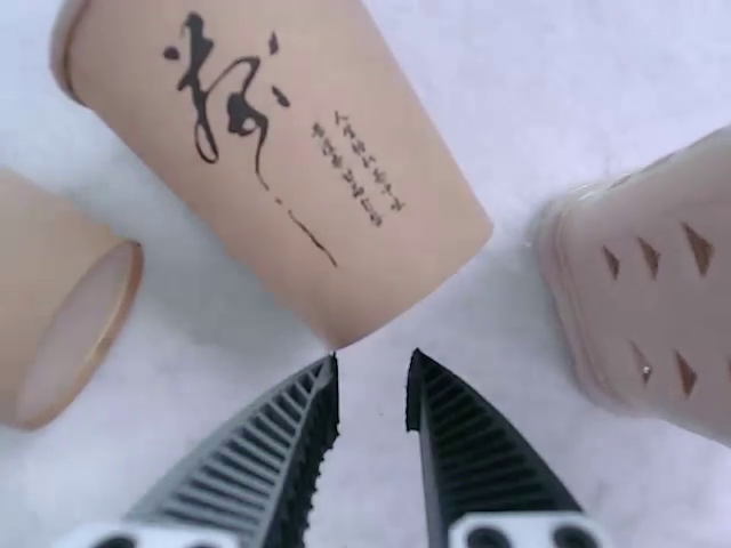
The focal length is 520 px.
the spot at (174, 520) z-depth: 8.3 cm
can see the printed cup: Yes
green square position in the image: Not found
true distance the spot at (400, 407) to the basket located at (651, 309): 7.3 cm
